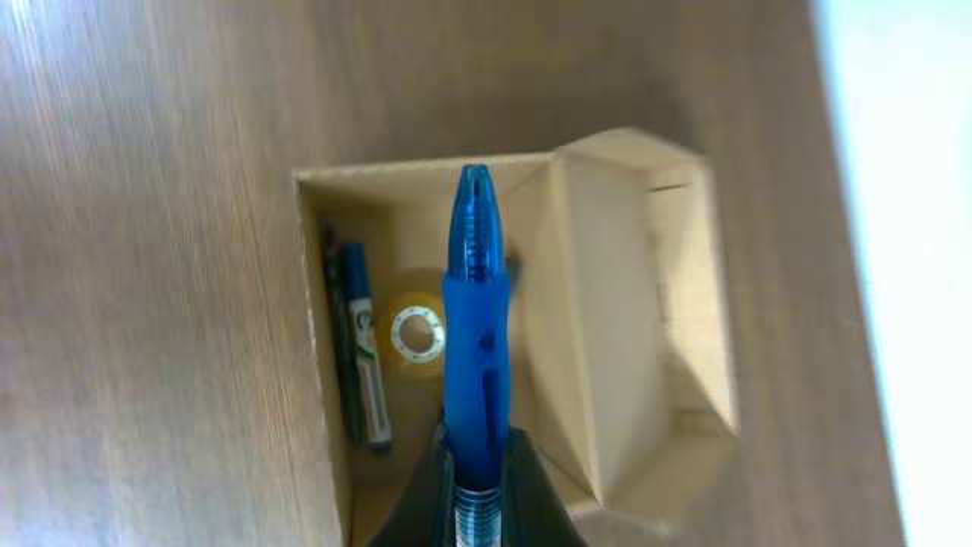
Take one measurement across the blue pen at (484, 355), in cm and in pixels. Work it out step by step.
True span ≈ 1.0 cm
Edges: (445, 355), (508, 355)
Span in the image = 508 - 445 = 63 px
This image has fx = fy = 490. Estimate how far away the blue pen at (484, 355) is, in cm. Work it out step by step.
Distance from the camera = focal length · true span / span in the image = 490 · 1.0 / 63 = 7.8 cm
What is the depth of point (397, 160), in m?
0.34
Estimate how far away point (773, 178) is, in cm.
41.5
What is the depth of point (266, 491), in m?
0.32
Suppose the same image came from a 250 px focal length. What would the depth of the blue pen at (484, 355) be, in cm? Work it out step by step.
Distance from the camera = focal length · true span / span in the image = 250 · 1.0 / 63 = 4.0 cm
